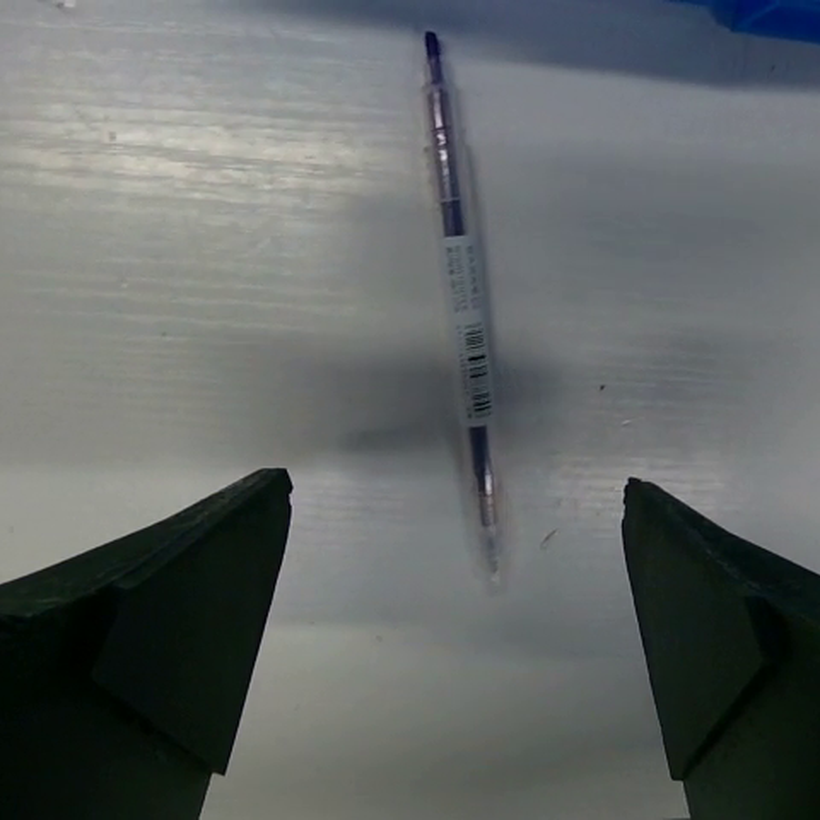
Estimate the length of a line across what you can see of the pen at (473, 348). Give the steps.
Physical span ~ 13.7 cm
Edge pixels: (434, 35), (500, 561)
Apparent span = sqrt((500 - 434)**2 + (561 - 35)**2) = 530 px
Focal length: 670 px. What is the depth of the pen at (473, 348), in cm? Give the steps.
Depth = focal length * physical span / apparent span = 670 * 13.7 / 530 = 17.3 cm
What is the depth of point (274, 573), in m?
0.14
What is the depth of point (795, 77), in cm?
16.5
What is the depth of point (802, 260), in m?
0.18
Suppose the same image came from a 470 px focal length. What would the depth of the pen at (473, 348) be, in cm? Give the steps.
Depth = focal length * physical span / apparent span = 470 * 13.7 / 530 = 12.1 cm
